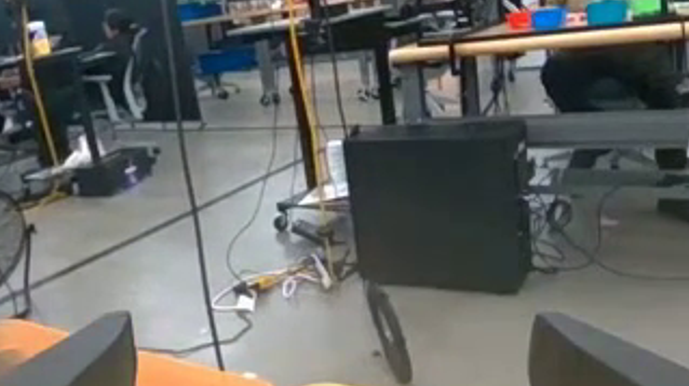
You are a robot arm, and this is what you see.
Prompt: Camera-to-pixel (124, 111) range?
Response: About 17.7 feet

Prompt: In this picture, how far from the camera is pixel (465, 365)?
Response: About 6.9 feet

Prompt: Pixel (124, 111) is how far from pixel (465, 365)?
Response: About 13.4 feet

